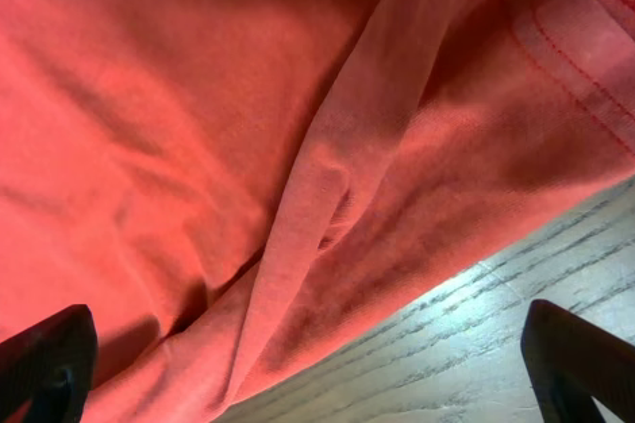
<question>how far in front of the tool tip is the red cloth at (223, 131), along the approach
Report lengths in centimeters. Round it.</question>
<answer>8 cm.</answer>
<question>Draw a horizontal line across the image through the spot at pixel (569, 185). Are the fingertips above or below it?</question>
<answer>Below.</answer>
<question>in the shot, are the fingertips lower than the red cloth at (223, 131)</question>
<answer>Yes.</answer>
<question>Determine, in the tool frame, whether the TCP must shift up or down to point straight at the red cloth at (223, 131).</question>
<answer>Up.</answer>
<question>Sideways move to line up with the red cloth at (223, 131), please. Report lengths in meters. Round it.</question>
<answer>0.03 m left.</answer>
